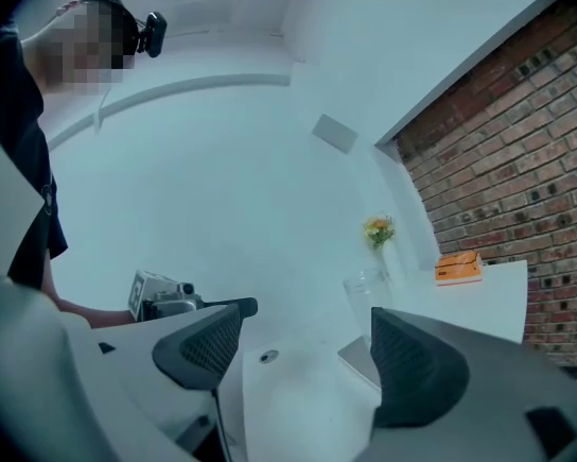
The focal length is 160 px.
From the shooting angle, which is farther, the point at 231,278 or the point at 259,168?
the point at 259,168

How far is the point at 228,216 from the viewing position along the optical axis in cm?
60.6

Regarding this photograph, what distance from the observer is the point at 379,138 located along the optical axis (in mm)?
626

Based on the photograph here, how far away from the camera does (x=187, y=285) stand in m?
0.231

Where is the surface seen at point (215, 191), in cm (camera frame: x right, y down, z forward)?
(-29.5, -15.5, 61.4)

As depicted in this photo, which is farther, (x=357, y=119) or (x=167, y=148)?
(x=357, y=119)

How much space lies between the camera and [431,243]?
0.615 metres

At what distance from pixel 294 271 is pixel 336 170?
0.538 m

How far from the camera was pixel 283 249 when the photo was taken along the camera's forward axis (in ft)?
2.052

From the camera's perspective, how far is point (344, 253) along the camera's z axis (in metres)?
0.675

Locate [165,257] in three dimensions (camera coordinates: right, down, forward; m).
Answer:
(-0.452, 0.099, 0.520)

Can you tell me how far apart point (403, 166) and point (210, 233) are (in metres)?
0.954

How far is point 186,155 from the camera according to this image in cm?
61.0

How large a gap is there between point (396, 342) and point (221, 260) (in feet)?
1.948

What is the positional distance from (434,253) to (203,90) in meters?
1.550

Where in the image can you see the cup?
(366,293)

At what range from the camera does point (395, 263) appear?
55.6cm

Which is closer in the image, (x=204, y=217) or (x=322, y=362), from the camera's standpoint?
(x=322, y=362)
